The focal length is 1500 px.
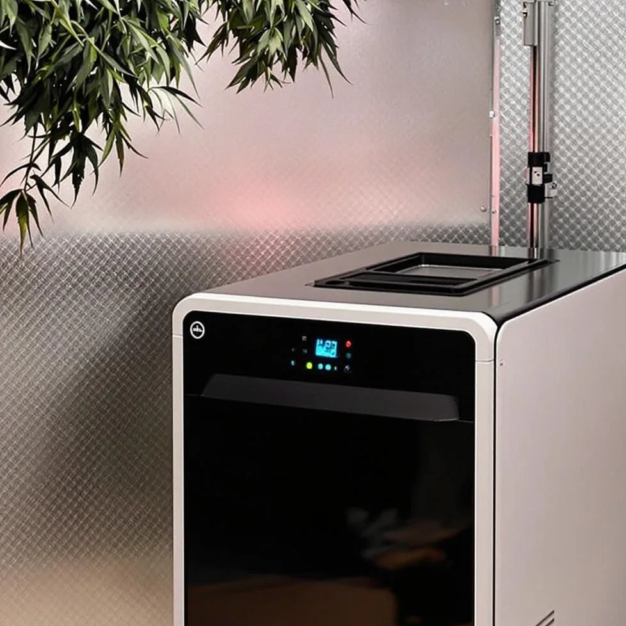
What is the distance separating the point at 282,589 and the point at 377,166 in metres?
1.37

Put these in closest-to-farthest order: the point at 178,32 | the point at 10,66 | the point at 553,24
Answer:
the point at 10,66
the point at 178,32
the point at 553,24

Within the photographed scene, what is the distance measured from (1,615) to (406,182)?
1506 mm

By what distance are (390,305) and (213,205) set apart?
114 cm

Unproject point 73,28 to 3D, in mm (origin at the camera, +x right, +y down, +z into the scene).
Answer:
(-417, -496, 2581)

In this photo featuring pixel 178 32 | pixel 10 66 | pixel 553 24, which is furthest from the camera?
pixel 553 24

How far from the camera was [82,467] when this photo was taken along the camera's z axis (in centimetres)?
378

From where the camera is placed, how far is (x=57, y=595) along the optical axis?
379cm

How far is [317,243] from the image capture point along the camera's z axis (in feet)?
12.9

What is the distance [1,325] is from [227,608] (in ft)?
3.37

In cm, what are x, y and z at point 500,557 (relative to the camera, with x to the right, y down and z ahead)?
(34, 45, 279)

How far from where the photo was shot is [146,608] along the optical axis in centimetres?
388

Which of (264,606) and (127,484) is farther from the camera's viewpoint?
(127,484)

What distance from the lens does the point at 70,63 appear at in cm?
264

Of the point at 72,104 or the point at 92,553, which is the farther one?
the point at 92,553

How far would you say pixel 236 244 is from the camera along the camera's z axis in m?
3.88

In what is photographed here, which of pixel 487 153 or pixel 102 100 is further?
pixel 487 153

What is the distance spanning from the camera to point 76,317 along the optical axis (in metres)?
3.71

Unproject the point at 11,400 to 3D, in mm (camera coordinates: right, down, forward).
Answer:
(-739, 214, 3663)

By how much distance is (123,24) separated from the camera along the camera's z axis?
2.68 m

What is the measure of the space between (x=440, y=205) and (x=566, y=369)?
0.98m

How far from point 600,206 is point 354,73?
0.72 meters

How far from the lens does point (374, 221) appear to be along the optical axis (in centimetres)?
393
